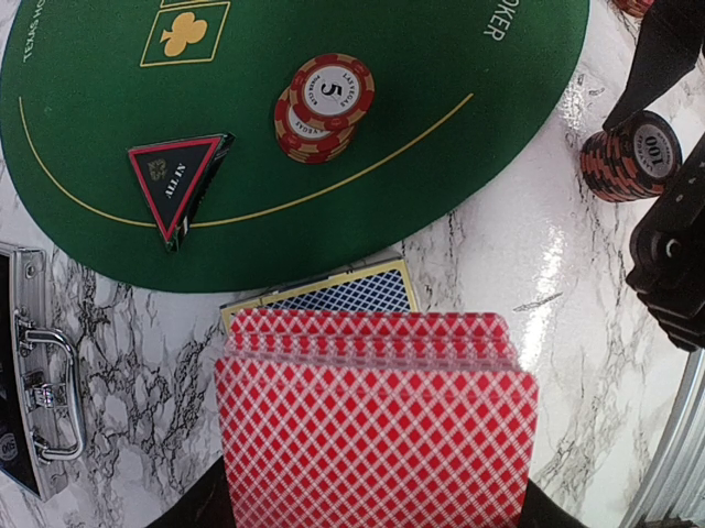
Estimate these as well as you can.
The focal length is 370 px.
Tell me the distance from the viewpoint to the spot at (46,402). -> 18.8 cm.
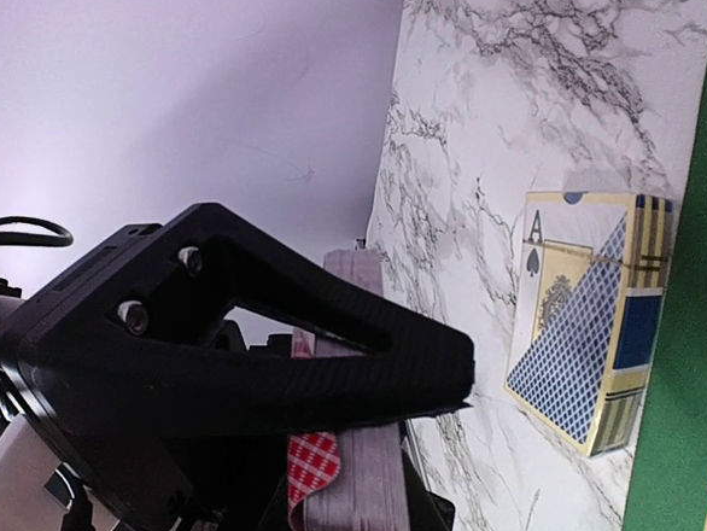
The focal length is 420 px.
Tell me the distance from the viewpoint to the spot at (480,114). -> 24.3 cm.
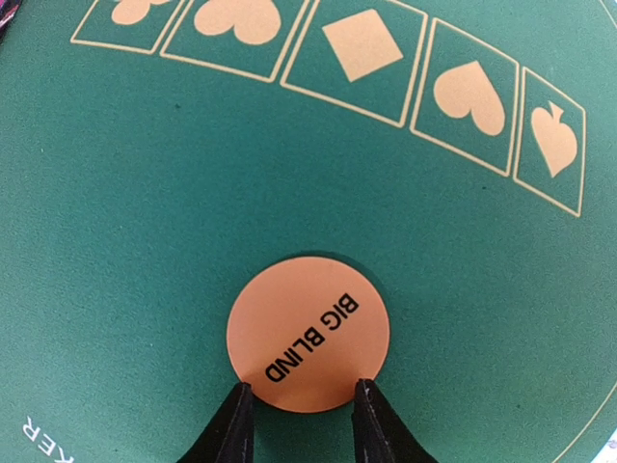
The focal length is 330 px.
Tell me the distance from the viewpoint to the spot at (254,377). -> 9.1 cm.
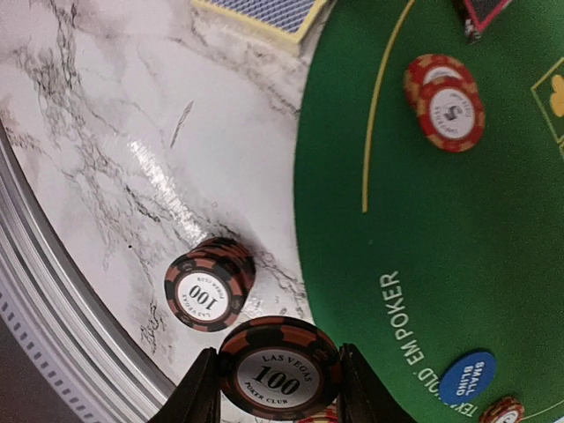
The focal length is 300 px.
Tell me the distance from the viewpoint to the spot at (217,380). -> 8.6 cm.
